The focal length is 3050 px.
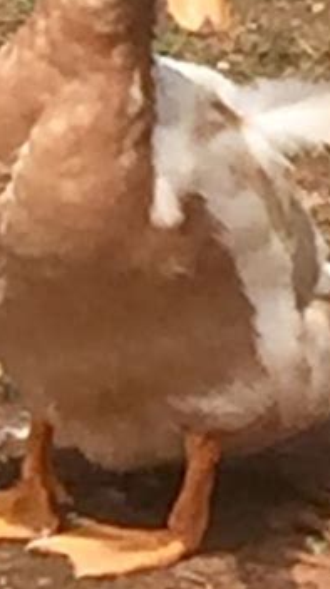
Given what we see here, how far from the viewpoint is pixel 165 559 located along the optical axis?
346cm

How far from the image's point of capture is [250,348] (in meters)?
3.40

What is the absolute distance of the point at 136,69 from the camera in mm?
3273

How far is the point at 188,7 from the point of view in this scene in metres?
3.10

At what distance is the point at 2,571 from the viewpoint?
3.45 m

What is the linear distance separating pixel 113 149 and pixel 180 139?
0.34 ft

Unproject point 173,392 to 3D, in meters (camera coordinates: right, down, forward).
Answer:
(0.01, 0.11, 3.39)

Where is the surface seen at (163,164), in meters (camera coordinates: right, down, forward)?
(0.00, -0.14, 3.27)

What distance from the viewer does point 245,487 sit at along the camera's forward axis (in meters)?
3.74

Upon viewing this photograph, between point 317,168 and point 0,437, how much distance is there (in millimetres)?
1018

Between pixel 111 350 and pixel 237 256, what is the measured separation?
0.17 m

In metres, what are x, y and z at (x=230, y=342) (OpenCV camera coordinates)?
(0.07, 0.05, 3.38)

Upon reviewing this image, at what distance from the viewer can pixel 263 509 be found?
3.68 metres

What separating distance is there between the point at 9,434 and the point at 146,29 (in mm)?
687

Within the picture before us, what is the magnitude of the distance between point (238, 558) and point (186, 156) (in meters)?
0.51

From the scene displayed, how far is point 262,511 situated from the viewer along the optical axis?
3674 mm

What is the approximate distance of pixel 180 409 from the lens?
3415 mm

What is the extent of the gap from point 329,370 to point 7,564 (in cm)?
44
